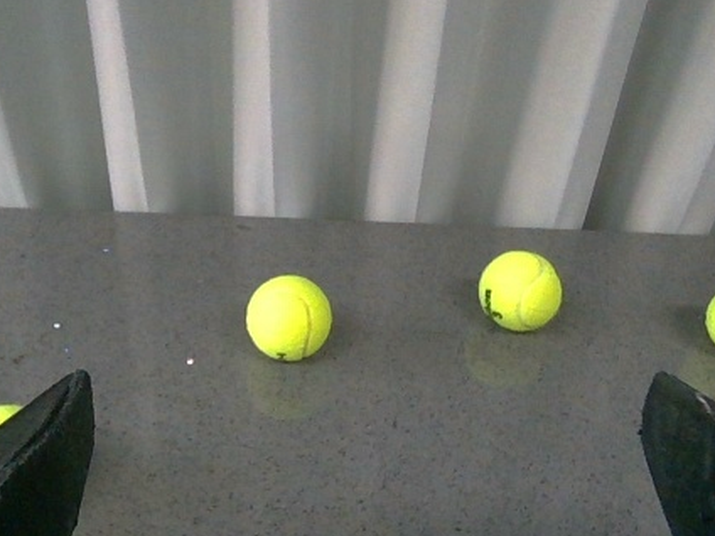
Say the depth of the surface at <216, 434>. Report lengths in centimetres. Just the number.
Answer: 46.1
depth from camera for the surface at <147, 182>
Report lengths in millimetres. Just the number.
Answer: 709
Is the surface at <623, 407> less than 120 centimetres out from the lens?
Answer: yes
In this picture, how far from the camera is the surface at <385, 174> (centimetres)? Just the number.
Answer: 72.9
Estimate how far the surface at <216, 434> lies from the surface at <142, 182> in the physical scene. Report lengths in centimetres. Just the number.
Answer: 34.8
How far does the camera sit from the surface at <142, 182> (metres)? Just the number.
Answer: 0.707
